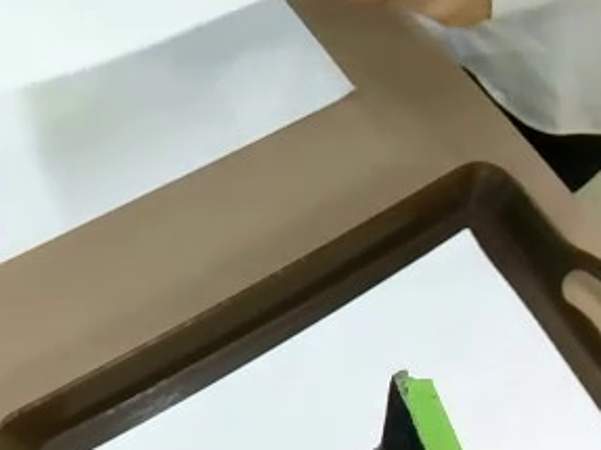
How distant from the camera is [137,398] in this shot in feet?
1.51

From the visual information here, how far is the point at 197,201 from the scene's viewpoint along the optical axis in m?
0.53

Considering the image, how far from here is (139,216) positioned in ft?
1.72

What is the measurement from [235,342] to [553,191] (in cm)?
25.3

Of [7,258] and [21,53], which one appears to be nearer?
[21,53]

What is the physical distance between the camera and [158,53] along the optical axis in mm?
586

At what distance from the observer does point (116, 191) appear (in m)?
0.53

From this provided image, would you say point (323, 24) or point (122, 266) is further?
point (323, 24)

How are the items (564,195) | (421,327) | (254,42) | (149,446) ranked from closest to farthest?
1. (149,446)
2. (421,327)
3. (564,195)
4. (254,42)

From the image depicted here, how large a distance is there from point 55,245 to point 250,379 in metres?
0.17

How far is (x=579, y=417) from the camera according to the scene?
18.12 inches

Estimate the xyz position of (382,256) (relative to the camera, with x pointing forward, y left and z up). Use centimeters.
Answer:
(50.6, -5.5, -2.1)

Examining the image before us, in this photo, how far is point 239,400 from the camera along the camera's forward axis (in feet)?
1.52

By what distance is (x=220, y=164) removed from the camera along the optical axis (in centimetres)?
54.3

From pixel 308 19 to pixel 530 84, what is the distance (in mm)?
228

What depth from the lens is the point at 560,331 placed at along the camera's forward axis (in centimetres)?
48.6

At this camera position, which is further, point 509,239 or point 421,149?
point 421,149

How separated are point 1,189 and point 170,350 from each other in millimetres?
189

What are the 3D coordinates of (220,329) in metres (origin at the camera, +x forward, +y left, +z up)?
(0.472, 0.049, -0.066)

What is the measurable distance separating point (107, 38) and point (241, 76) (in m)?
0.18

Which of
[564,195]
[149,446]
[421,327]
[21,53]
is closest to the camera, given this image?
[21,53]

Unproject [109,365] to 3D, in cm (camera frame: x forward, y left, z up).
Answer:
(44.7, 11.4, -8.7)

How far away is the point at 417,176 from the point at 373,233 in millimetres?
69
